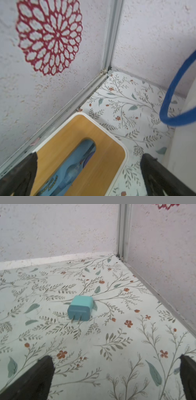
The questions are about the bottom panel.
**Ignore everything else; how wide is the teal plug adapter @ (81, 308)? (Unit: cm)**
4.5 cm

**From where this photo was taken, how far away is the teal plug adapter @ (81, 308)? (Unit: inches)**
10.0 in

